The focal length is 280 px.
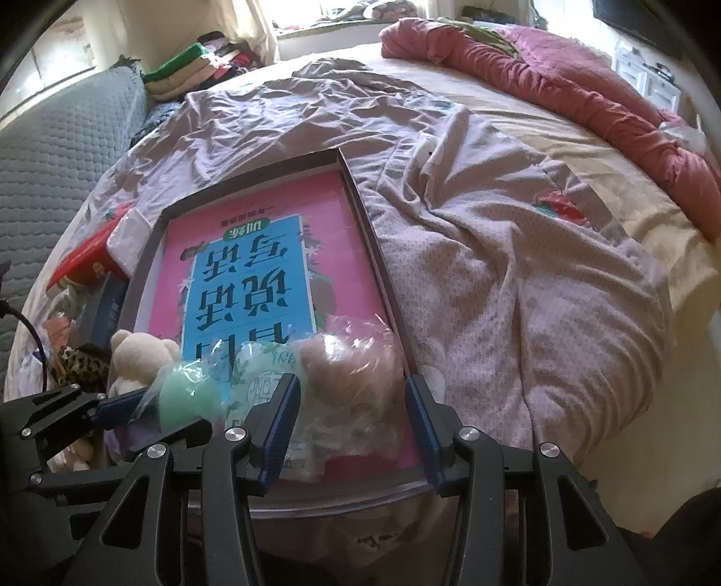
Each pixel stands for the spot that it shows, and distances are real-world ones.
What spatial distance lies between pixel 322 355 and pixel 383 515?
111 mm

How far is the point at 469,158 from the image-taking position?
258 millimetres

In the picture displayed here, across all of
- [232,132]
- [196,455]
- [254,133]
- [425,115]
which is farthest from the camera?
[232,132]

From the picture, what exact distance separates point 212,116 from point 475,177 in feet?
2.120

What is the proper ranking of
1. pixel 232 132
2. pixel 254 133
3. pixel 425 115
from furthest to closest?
pixel 232 132
pixel 254 133
pixel 425 115

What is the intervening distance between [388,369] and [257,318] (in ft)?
0.378

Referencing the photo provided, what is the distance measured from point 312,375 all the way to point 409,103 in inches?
19.61

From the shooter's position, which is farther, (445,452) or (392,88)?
(392,88)

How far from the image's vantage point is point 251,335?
0.618ft

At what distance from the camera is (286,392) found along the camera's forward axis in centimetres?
10.3

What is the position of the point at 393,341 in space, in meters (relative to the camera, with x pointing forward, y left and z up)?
(0.133, -0.018, -0.016)

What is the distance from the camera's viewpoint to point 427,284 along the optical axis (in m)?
0.177

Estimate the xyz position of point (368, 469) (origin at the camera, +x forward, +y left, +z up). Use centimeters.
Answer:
(13.1, -0.7, -8.6)

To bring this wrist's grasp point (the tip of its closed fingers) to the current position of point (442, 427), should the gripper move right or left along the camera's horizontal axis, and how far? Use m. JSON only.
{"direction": "right", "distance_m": 0.027}

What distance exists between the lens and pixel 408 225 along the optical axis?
220 mm

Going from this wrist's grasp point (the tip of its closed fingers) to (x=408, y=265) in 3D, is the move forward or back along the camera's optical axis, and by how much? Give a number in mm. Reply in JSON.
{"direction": "forward", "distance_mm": 49}

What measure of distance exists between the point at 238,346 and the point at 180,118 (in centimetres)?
69.2

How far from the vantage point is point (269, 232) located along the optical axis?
0.797 feet

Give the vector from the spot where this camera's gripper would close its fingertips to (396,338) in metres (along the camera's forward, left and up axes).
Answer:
(0.007, -0.019, 0.022)

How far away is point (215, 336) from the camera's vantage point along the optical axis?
0.193m

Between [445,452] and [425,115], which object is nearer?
[445,452]

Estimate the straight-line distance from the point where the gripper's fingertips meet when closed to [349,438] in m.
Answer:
0.027

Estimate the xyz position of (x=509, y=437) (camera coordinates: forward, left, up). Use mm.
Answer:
(133, -91, -76)

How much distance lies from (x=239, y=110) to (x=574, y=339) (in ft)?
2.657

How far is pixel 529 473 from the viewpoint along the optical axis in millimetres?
61

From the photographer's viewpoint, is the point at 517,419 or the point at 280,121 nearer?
the point at 517,419

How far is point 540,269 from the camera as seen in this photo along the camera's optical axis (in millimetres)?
187
